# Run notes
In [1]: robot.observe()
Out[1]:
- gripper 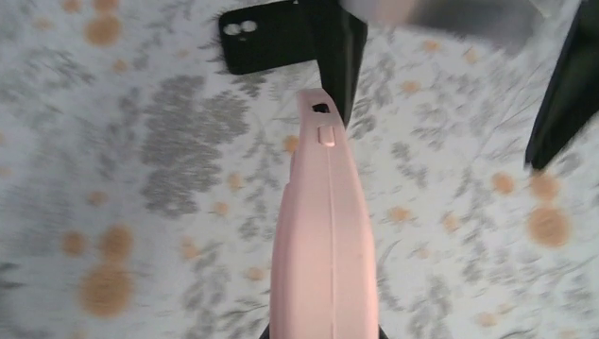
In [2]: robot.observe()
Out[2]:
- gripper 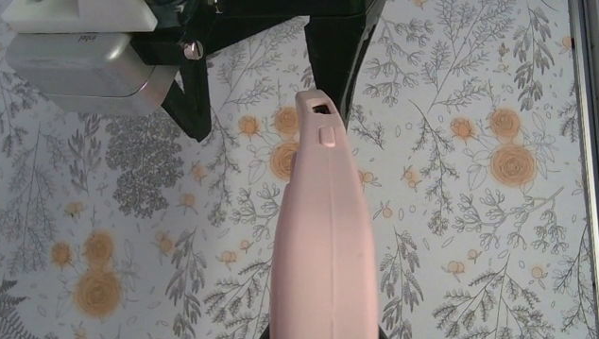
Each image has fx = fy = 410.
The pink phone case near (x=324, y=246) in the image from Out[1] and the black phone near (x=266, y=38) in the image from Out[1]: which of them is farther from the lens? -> black phone
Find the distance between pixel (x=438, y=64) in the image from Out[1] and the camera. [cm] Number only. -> 43.3
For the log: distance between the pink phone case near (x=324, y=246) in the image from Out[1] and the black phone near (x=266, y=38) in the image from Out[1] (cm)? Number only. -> 41.1
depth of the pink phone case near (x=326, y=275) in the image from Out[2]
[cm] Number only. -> 6.4
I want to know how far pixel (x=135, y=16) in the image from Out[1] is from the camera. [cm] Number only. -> 46.6
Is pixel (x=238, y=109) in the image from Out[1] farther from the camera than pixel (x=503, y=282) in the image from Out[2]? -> Yes
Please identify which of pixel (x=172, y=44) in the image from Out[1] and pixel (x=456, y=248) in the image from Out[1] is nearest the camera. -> pixel (x=456, y=248) in the image from Out[1]
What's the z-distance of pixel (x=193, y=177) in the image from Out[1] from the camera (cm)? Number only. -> 39.4
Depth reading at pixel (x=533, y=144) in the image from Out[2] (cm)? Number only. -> 36.5
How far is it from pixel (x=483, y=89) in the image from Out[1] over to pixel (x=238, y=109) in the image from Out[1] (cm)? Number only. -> 25.4
